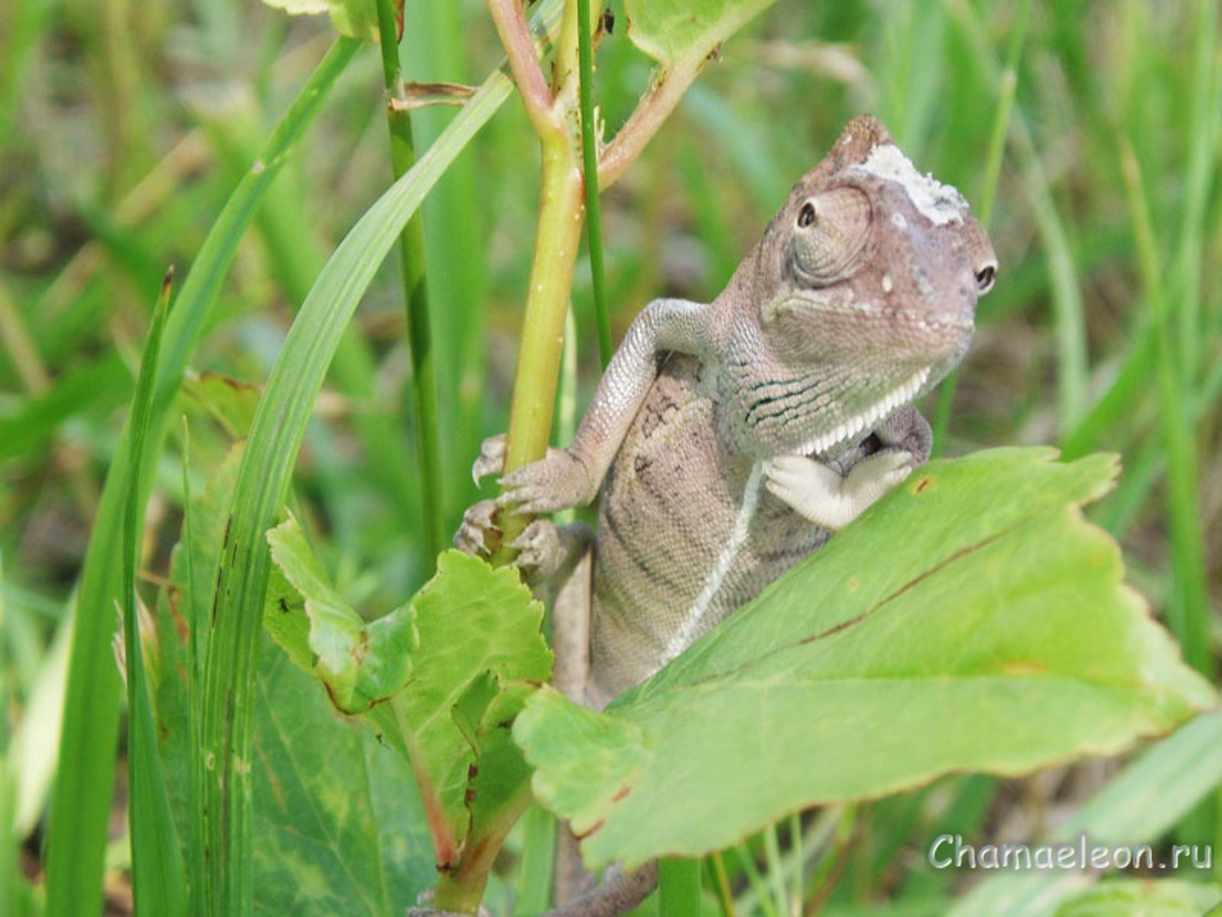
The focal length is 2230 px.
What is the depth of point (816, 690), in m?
0.217
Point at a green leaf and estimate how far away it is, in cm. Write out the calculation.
Position in the image: (882, 670)
Edge pixels: (546, 798), (1120, 578)
Span in pixels = sqrt((1120 - 546)**2 + (798 - 578)**2) = 615 px
True span ~ 5.8 cm
Distance from the camera = focal length * true span / span in pixels = 2230 * 5.8 / 615 = 21.0 cm
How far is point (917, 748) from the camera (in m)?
0.200
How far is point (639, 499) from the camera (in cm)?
28.7
